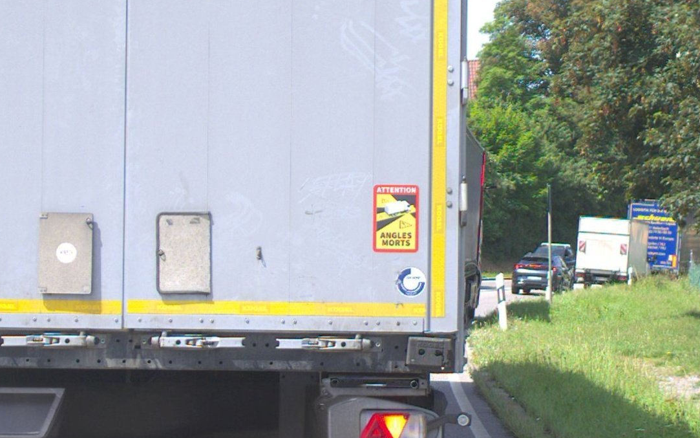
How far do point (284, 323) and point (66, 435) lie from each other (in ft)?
3.15

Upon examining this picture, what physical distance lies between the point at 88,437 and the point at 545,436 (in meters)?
7.58

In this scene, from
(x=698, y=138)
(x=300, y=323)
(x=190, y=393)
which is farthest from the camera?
(x=698, y=138)

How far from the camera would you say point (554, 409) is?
17.6m

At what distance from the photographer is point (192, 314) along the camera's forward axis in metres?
8.21

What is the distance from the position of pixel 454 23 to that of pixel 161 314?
152cm

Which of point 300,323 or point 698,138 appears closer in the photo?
point 300,323

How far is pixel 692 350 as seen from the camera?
3043cm

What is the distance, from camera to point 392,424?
8396 mm

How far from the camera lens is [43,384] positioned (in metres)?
10.1

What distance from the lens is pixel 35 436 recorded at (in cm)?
840

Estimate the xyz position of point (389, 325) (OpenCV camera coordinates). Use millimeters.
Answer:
(147, 392, 8205)

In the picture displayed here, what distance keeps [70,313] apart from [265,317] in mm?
731

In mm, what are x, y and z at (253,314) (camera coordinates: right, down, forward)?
(-358, 353, 8212)

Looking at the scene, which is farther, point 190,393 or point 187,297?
point 190,393

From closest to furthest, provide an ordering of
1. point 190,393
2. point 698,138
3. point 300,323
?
point 300,323 < point 190,393 < point 698,138

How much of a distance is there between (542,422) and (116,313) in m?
8.30

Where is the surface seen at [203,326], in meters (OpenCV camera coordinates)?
(-0.55, 0.40, 8.38)

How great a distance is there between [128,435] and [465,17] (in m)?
2.01

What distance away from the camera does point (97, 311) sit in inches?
323

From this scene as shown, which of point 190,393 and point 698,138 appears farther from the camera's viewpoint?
point 698,138

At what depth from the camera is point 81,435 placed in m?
8.39

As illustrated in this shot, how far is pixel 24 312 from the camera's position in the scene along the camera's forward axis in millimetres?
8226
